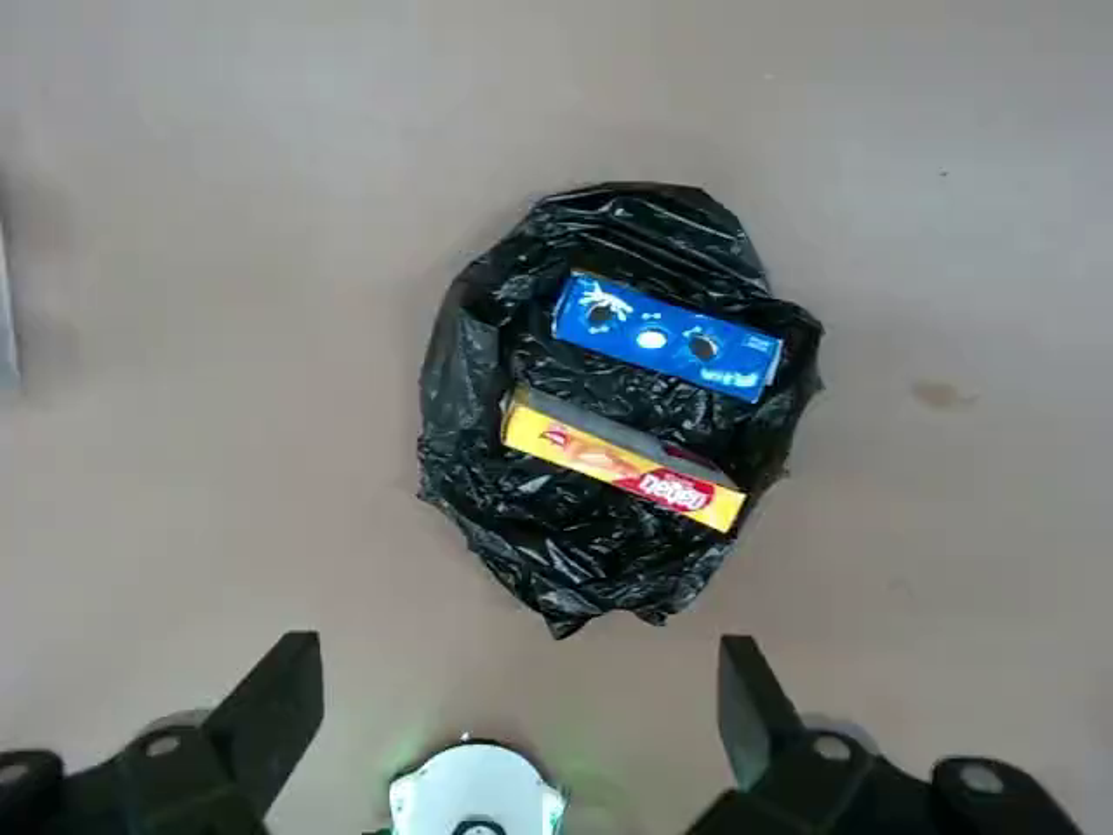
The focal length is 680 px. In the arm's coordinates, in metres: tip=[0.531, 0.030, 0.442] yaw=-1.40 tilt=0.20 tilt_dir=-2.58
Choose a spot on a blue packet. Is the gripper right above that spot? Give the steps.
Blue packet: at (604, 317)
Spot straight below the gripper: (518, 331)
Gap right in the picture ≈ 0.065 m
Gap up in the picture ≈ 0.018 m
Picture right, in the arm's axes = (cos(yaw), sin(yaw)) = (cos(-1.40), sin(-1.40)) = (0.170, -0.985)
Picture up, in the arm's axes = (-sin(yaw), cos(yaw)) = (0.985, 0.170)
Move = gap right × picture right + gap up × picture up = 0.065 × (0.170, -0.985) + 0.018 × (0.985, 0.170) = (0.029, -0.061) m
New position = tip + move = (0.531, 0.030) + (0.029, -0.061) = (0.560, -0.031) m
Length of the move = √(0.029² + (-0.061)²) = 0.068 m
Lined up (within 0.02 m)? 0.068 ≥ 0.02, so no
